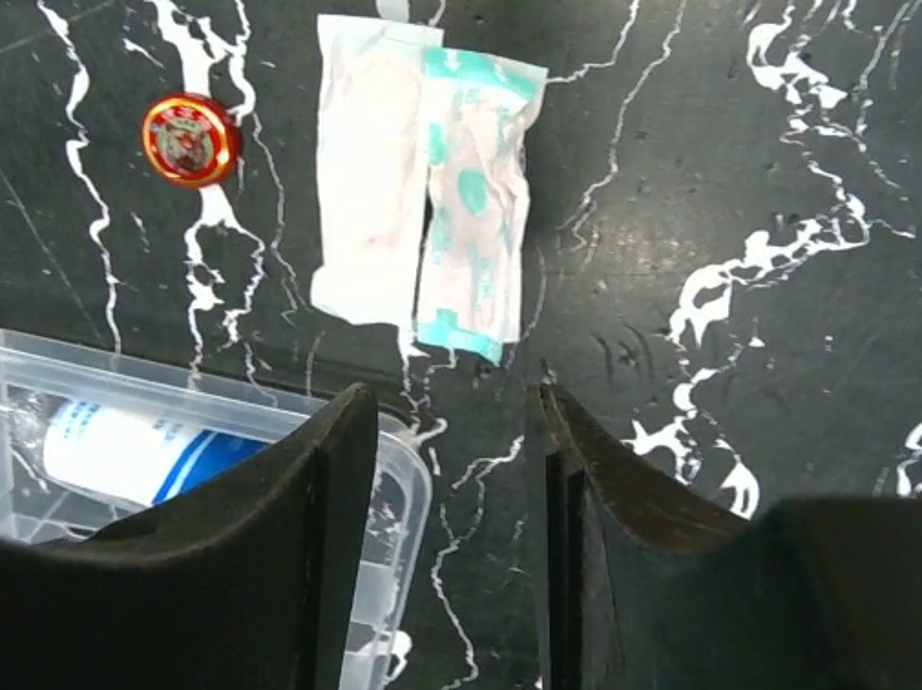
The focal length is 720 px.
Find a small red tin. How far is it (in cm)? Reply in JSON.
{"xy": [188, 130], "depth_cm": 19.6}
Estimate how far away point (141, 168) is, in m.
0.209
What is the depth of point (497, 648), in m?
0.284
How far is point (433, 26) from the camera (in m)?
0.189
